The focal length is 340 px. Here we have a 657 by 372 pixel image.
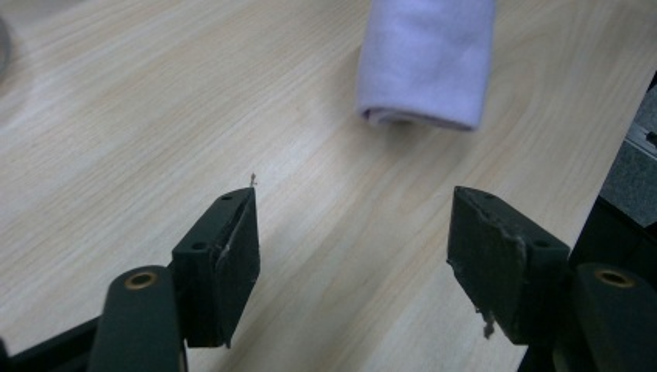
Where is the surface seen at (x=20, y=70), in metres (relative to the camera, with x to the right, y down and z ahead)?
(-0.123, -0.046, 0.134)

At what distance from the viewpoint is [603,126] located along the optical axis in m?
0.179

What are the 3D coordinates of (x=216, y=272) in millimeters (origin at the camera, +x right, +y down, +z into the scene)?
(-21, 16, 63)

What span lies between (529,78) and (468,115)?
0.094 m

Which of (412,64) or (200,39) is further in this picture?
(200,39)

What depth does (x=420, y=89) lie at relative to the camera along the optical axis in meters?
0.116

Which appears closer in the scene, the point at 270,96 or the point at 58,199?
the point at 58,199

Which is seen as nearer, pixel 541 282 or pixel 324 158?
pixel 541 282

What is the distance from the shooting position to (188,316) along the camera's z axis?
64 millimetres

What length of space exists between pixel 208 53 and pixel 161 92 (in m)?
0.029

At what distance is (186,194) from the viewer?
126 mm

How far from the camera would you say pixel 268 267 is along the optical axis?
0.394 feet

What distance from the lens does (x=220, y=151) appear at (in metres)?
0.135

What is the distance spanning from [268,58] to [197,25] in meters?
0.038

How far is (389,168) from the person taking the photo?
5.73 inches

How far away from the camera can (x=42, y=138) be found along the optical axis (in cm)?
12.5

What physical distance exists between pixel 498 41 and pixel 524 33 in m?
0.022

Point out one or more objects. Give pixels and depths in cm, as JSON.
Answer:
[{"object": "cloth", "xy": [425, 62], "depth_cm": 11.6}]
